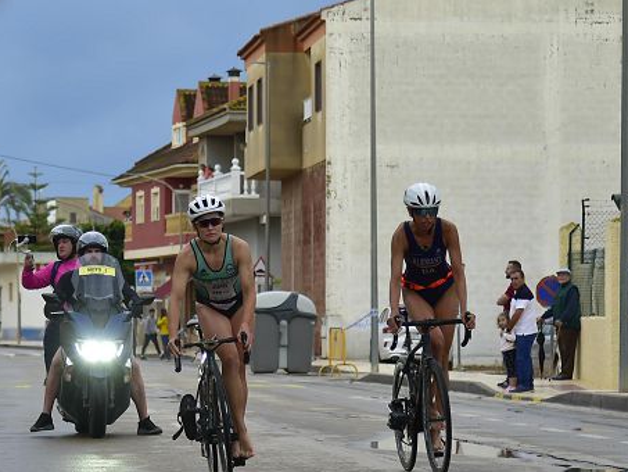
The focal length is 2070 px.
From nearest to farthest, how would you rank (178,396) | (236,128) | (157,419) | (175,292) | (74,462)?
1. (175,292)
2. (74,462)
3. (157,419)
4. (178,396)
5. (236,128)

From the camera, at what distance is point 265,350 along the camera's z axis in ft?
152

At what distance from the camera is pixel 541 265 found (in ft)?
181

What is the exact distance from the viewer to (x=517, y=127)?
54.6 metres

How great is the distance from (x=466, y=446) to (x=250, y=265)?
4.54m

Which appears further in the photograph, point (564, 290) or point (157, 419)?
point (564, 290)

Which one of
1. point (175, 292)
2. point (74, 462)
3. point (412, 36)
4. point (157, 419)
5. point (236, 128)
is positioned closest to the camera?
point (175, 292)

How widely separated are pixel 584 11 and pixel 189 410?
140ft

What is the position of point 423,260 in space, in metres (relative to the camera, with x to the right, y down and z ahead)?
(0.75, 0.17, 14.25)

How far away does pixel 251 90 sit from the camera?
216ft

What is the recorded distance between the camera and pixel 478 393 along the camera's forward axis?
32760mm

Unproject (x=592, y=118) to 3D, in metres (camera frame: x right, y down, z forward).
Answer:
(7.26, -3.05, 54.56)

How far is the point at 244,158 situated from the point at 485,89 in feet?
53.6

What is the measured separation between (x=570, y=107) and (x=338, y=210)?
263 inches

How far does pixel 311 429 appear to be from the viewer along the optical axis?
20230 millimetres

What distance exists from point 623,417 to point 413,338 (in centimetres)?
1064

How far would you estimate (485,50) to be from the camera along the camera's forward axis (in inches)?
2157

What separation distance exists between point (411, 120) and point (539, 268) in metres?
5.22

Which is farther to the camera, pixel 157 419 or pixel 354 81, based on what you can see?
pixel 354 81

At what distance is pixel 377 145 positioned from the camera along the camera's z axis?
179 feet

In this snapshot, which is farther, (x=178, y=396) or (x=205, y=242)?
(x=178, y=396)

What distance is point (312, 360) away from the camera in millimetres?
49231

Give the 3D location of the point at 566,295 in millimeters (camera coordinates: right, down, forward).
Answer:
(3898, 914, 32189)
